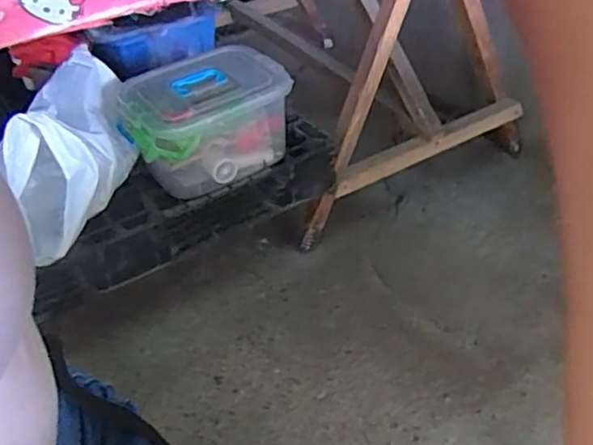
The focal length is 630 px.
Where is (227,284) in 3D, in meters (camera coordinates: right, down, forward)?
(-0.176, 0.159, 1.610)

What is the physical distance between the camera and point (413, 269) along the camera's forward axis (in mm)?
1662

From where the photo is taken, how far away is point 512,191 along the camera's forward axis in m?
1.934

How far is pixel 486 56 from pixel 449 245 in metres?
0.522

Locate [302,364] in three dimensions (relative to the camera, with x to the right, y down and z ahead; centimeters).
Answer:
(1.5, 32.3, 143.0)

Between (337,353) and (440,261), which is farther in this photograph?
(440,261)

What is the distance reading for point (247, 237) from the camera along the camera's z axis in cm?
173.4

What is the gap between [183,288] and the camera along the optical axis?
5.238 feet

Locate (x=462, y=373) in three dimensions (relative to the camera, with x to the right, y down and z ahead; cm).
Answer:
(37.1, 33.7, 140.3)

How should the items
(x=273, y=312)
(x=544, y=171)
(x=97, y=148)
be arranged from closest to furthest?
1. (x=97, y=148)
2. (x=273, y=312)
3. (x=544, y=171)

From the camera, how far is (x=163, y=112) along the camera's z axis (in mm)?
1260

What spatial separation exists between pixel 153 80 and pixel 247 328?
609mm

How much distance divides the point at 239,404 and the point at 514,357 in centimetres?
62.7

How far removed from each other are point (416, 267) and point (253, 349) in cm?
50.0

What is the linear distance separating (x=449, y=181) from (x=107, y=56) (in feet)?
3.488

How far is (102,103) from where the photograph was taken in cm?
135.4

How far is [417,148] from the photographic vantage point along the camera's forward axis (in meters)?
1.656

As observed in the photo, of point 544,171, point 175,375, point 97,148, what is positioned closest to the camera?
point 97,148

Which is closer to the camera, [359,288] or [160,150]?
[160,150]

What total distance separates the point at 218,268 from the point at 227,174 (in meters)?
0.383

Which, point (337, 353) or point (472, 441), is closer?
point (472, 441)

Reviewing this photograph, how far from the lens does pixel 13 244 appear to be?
273 mm

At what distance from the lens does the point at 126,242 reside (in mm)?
1280
